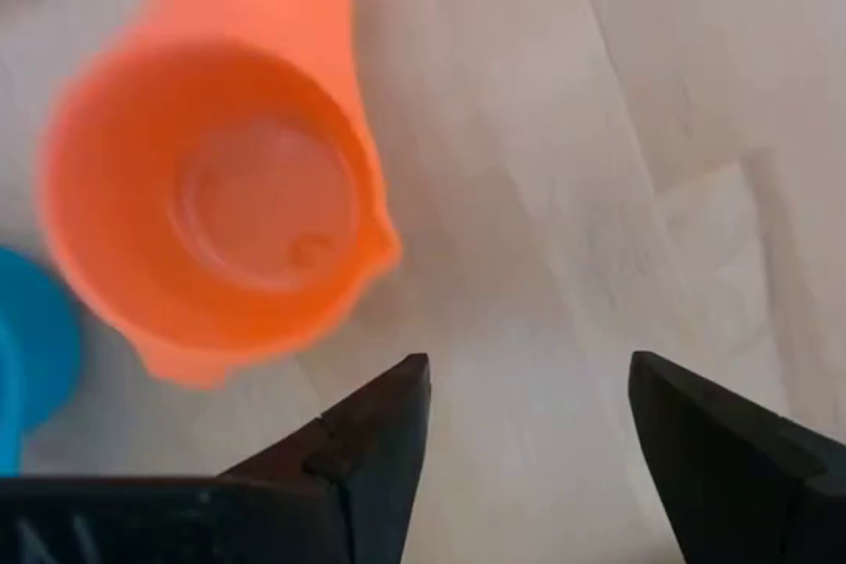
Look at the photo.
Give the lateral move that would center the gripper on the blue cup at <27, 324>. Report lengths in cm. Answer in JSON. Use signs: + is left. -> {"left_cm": 13.0}
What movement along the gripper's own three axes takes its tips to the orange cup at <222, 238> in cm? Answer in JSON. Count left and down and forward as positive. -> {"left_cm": 9.2, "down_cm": -1.3, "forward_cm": 6.0}
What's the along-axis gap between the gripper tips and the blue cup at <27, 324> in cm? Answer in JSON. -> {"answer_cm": 2.6}
